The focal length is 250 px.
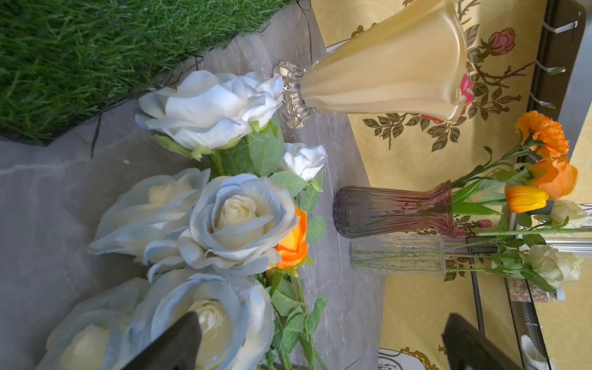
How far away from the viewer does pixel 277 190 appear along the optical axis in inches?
7.47

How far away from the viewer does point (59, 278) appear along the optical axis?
6.17 inches

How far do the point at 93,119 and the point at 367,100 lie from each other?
0.857ft

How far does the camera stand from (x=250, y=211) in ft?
0.589

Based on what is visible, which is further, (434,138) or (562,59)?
(434,138)

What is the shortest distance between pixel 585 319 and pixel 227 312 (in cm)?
97.1

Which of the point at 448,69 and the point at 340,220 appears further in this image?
the point at 340,220

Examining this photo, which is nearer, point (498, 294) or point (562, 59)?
point (562, 59)

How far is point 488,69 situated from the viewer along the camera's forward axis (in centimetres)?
48.2

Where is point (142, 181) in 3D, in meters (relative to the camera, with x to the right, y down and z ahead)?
(-0.108, -0.003, 0.188)

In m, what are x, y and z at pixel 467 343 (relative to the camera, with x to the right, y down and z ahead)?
(0.054, 0.047, 0.074)

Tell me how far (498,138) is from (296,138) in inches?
20.75

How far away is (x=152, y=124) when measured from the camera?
17.4cm

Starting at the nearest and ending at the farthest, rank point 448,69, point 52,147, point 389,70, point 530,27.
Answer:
point 52,147 → point 448,69 → point 389,70 → point 530,27

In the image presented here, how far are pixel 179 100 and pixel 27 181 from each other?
0.088 metres

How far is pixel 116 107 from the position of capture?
0.187 metres

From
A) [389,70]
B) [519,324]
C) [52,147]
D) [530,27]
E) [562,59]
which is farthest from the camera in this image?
[519,324]

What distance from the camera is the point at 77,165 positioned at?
0.167 meters

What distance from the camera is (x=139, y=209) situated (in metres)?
0.171

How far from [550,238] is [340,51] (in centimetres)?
90.9

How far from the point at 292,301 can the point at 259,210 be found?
0.150 meters

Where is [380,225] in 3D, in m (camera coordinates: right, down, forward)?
(0.166, 0.073, 0.467)

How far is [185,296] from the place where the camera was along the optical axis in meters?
0.154
